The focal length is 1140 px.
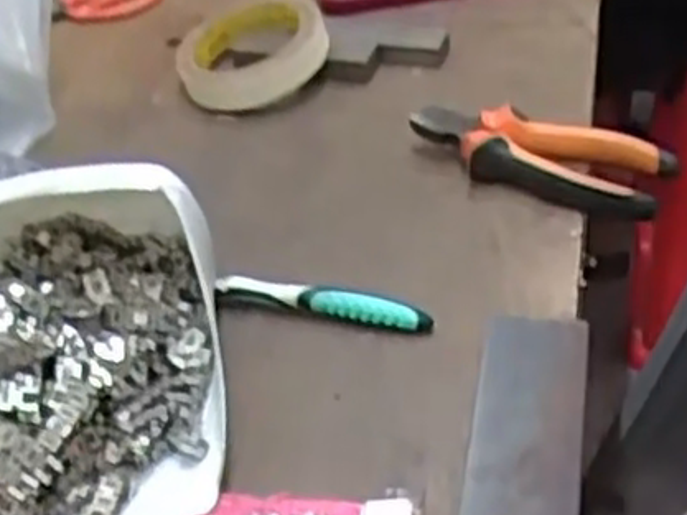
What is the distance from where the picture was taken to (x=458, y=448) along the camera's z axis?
0.498 m

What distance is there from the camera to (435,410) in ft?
1.697

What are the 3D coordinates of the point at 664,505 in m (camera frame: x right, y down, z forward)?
(0.321, 0.249, 1.111)

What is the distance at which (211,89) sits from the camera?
2.439ft

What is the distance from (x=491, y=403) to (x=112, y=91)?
0.399 metres

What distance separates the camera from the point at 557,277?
0.581 m

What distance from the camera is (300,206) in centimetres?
64.6

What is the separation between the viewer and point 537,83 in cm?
73.8

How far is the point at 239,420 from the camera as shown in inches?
20.39

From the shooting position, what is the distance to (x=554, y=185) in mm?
621

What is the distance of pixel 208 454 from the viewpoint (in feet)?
1.635

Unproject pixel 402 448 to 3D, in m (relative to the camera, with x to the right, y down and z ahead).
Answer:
(0.027, 0.086, 0.503)

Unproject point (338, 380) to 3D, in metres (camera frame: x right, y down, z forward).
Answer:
(-0.002, 0.060, 0.544)

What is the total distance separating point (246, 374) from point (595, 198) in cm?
21.4
